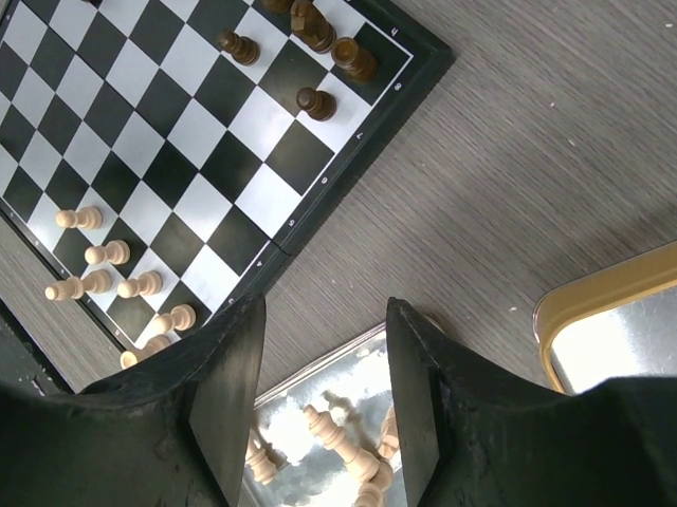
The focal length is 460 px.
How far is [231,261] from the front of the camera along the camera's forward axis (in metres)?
0.284

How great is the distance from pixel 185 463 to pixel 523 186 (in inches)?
8.69

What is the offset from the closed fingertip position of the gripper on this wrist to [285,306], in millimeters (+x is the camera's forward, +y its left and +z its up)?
(144, 29, -17)

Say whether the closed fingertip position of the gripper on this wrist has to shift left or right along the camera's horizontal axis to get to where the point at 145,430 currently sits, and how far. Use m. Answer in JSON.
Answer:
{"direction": "left", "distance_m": 0.018}

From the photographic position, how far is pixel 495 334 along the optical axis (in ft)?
0.833

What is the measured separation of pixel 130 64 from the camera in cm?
29.2

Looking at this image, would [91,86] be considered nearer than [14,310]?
Yes

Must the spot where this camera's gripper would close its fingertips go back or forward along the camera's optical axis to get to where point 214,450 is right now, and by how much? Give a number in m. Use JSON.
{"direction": "back", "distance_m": 0.063}

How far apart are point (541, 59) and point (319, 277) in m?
0.169

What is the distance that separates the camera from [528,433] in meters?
0.047

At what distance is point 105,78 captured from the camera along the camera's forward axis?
0.300 metres

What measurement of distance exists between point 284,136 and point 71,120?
6.43 inches

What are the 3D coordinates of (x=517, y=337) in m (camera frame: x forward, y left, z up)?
(0.250, -0.098, -0.046)

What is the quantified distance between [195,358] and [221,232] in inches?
7.93

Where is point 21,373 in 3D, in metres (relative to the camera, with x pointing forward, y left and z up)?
(0.380, 0.269, -0.102)

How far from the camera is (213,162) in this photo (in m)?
0.280

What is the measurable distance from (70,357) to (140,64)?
23.3 cm

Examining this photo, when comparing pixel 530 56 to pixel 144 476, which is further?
pixel 530 56

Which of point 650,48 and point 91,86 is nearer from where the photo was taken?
point 650,48

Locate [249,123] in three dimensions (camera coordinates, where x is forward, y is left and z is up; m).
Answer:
(0.269, 0.053, 0.077)

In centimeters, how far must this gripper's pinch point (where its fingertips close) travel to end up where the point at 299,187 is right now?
12.9

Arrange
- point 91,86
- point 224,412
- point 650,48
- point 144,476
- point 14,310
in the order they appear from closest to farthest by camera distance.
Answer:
point 144,476 < point 224,412 < point 650,48 < point 91,86 < point 14,310

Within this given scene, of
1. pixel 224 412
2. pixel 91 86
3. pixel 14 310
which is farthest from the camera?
pixel 14 310

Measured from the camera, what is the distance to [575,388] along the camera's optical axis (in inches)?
9.55

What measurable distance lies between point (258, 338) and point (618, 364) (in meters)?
0.196

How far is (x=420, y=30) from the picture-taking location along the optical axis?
0.236 meters

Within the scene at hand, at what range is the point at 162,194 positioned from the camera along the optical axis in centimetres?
29.4
